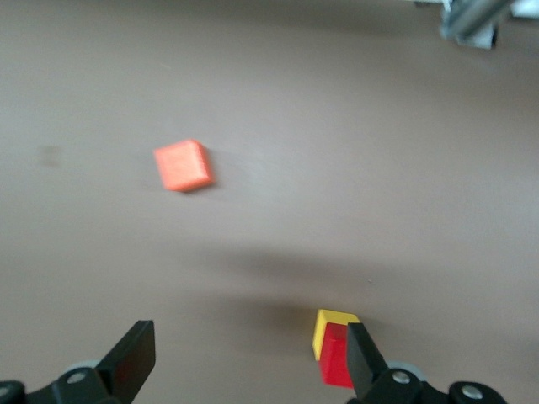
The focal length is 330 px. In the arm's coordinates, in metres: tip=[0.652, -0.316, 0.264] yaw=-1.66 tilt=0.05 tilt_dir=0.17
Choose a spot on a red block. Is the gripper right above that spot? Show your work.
Red block: pixel (333, 369)
Where the gripper would land: (267, 244)
Error right in the image ≈ 0.071 m
Error up in the image ≈ -0.123 m
Image right, in the arm's axes = (cos(yaw), sin(yaw)) = (cos(-1.66), sin(-1.66)) = (-0.089, -0.996)
Image up, in the arm's axes = (-sin(yaw), cos(yaw)) = (0.996, -0.089)
Move = error right × image right + error up × image up = 0.071 × (-0.089, -0.996) + (-0.123) × (0.996, -0.089) = (-0.129, -0.060) m
Target = tip + move = (0.652, -0.316) + (-0.129, -0.060) = (0.523, -0.376) m
Distance to move = √((-0.129)² + (-0.060)²) = 0.142 m
Lined up (within 0.02 m)? 0.142 ≥ 0.02, so no
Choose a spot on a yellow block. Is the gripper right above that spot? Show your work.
Yellow block: pixel (326, 316)
Where the gripper would land: (267, 244)
Error right in the image ≈ 0.074 m
Error up in the image ≈ -0.091 m
Image right, in the arm's axes = (cos(yaw), sin(yaw)) = (cos(-1.66), sin(-1.66)) = (-0.089, -0.996)
Image up, in the arm's axes = (-sin(yaw), cos(yaw)) = (0.996, -0.089)
Move = error right × image right + error up × image up = 0.074 × (-0.089, -0.996) + (-0.091) × (0.996, -0.089) = (-0.097, -0.066) m
Target = tip + move = (0.652, -0.316) + (-0.097, -0.066) = (0.555, -0.382) m
Distance to move = √((-0.097)² + (-0.066)²) = 0.117 m
Lined up (within 0.02 m)? 0.117 ≥ 0.02, so no
